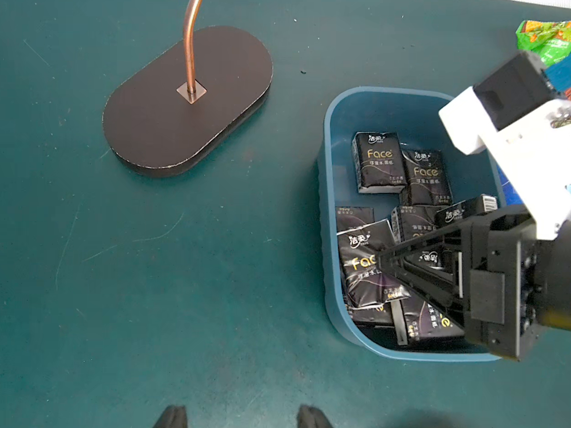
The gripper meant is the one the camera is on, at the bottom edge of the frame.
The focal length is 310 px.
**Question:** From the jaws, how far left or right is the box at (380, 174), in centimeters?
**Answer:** right 14.3 cm

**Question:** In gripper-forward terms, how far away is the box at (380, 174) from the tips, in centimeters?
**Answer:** 25.7 cm

